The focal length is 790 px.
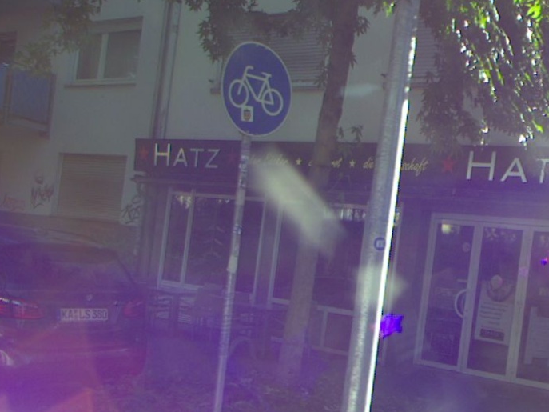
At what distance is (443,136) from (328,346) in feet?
19.8

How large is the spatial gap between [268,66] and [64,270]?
136 inches

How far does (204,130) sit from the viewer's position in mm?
16095

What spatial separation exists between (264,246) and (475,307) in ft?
14.2

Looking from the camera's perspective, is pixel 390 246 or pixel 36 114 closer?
pixel 390 246

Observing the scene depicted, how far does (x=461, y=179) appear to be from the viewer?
11.2 metres

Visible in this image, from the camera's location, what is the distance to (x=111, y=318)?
25.4 ft

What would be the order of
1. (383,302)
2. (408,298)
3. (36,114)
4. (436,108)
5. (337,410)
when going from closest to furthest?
(383,302), (337,410), (436,108), (408,298), (36,114)

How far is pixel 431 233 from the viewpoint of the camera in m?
12.3

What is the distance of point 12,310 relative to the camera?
7175 mm

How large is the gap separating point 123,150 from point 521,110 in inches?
487

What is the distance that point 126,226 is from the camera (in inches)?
682

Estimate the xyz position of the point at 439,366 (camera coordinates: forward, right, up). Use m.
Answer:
(11.86, 2.51, -2.37)

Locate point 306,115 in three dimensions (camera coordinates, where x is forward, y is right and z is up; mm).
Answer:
(14206, 603, 1501)

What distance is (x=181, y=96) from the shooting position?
657 inches

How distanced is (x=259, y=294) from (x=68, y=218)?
248 inches

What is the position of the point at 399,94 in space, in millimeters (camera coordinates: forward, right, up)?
(4811, 755, 649)

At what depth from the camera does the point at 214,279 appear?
625 inches

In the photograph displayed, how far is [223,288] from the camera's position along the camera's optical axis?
1462cm

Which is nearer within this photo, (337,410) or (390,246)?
(390,246)

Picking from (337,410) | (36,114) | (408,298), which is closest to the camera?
(337,410)

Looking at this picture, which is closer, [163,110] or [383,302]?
[383,302]

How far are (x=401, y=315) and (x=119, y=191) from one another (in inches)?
310
